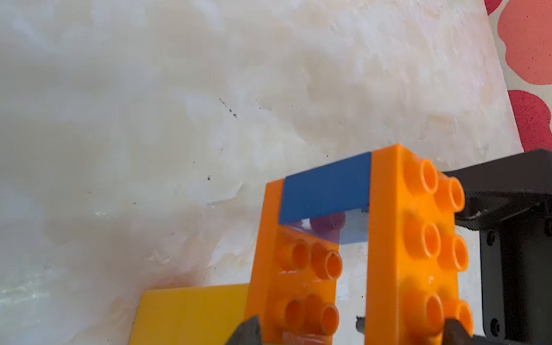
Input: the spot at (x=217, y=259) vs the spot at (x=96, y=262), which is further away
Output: the spot at (x=217, y=259)
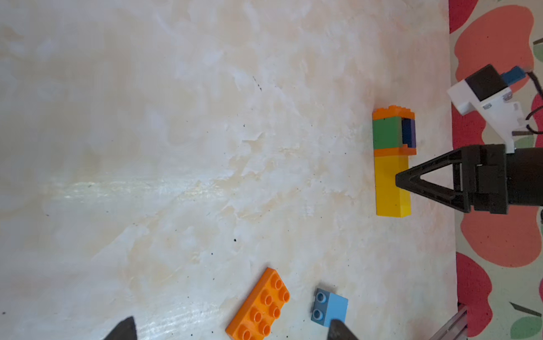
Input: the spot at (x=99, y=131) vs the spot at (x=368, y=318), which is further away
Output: the spot at (x=368, y=318)
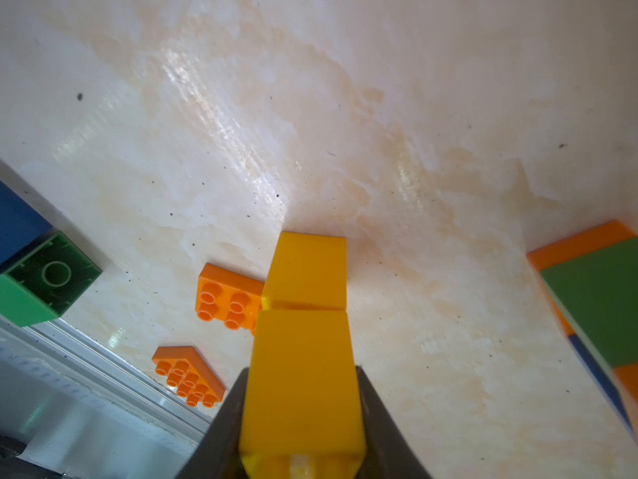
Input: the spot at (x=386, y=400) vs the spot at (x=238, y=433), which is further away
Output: the spot at (x=386, y=400)
